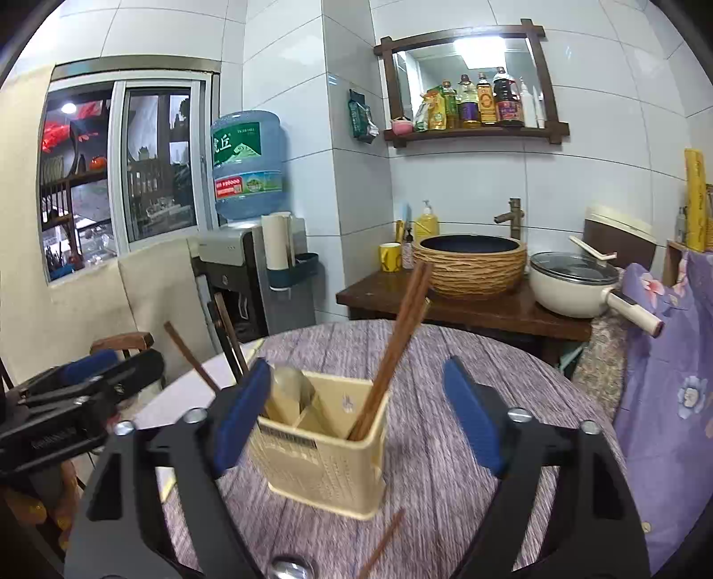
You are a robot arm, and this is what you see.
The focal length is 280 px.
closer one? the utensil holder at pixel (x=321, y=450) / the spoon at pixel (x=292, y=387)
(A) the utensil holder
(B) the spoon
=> (A) the utensil holder
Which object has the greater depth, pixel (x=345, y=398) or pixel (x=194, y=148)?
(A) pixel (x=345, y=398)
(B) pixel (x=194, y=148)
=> (B) pixel (x=194, y=148)
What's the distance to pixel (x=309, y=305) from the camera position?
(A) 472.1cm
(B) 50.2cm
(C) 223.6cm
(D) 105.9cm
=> (D) 105.9cm
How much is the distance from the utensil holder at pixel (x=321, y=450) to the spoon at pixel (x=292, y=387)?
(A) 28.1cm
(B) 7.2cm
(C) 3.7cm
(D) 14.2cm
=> (B) 7.2cm
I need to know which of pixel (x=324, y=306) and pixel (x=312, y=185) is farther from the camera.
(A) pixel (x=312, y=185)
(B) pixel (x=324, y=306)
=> (B) pixel (x=324, y=306)
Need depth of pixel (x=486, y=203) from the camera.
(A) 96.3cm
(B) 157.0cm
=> (A) 96.3cm
